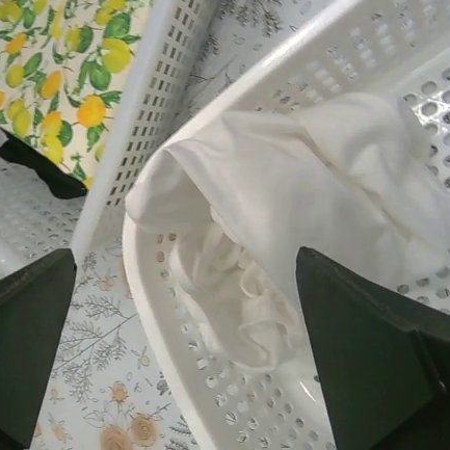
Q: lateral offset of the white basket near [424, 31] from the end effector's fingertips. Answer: right: 127 millimeters
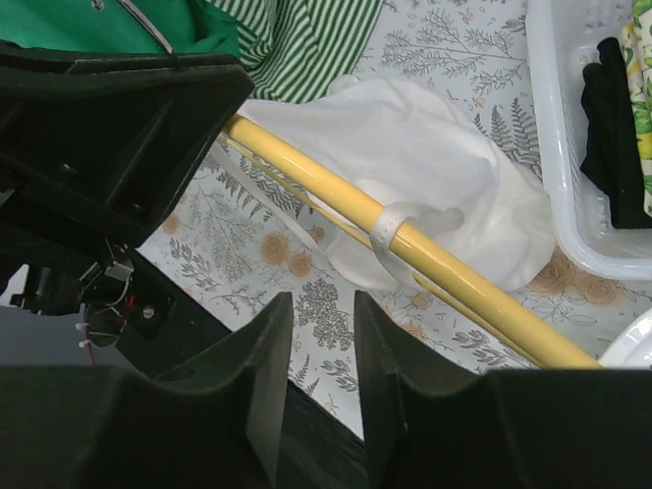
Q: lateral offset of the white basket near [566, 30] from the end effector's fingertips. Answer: right: 208 millimeters
